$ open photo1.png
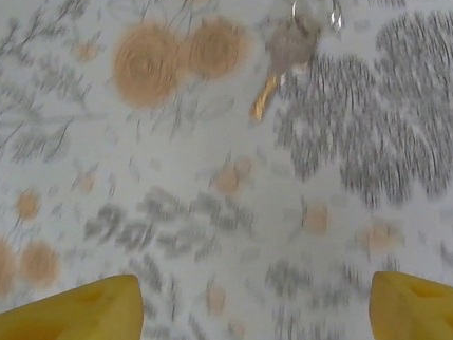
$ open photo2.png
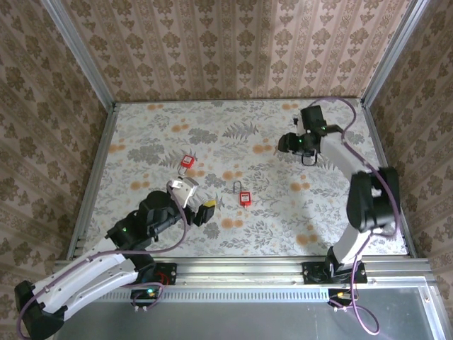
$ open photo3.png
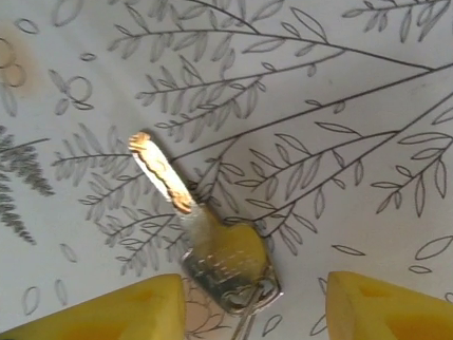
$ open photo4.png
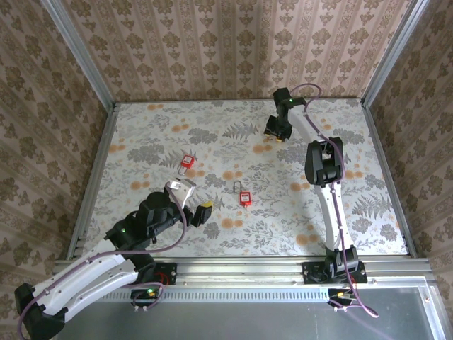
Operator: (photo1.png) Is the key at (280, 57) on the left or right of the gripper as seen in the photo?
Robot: Right
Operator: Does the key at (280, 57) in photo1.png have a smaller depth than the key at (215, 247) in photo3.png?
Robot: No
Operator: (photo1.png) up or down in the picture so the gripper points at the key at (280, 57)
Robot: Up
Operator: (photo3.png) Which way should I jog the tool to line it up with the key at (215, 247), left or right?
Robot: Left
